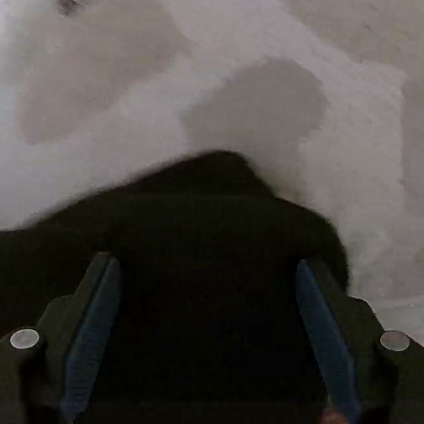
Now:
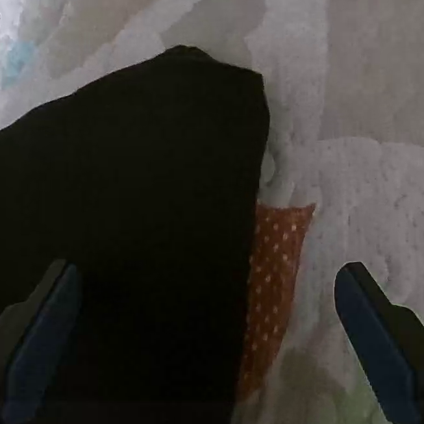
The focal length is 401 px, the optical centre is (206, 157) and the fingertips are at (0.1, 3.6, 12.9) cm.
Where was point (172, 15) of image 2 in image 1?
[193, 88]
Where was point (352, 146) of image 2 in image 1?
out of view
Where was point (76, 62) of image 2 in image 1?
[61, 126]
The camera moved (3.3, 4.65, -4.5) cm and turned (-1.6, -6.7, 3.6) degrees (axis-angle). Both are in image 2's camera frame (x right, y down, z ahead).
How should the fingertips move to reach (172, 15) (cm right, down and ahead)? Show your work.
Same point in image 1: (193, 88)
Lens distortion: small
With the camera's turn undone = (193, 88) rotated by (1.6, 6.7, -3.6) degrees = (235, 76)
Disparity in x = 235 - 172 = 63 px
Pixels from centre = 235 - 206 = 29 px
Depth = (focal length * move right - pixels from centre * move ahead) / disparity = (401 * 3.3 - 29 * (-4.5)) / 63 = (1323.3 - (-130.5)) / 63 = 1453.8 / 63 = 23.1 cm
Right of the camera ≈ -2.1 cm
Down from the camera ≈ -8.6 cm
Offset = (right, down, depth) - fingertips = (-2.1, -8.6, 23.1) - (0.1, 3.6, 12.9) = (-2.2, -12.2, 10.2) cm
Would the fingertips close on that exact spot? no
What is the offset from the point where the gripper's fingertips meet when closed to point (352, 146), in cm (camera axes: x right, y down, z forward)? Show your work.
Same point in image 1: out of view, so can't triangulate
Depth by eye ≈ 15.3 cm
Right of the camera ≈ 5.8 cm
Down from the camera ≈ -0.5 cm
Offset = (right, down, depth) - fingertips = (5.8, -0.5, 15.3) - (0.1, 3.6, 12.9) = (5.7, -4.1, 2.4) cm
Would the fingertips close on that exact spot? no
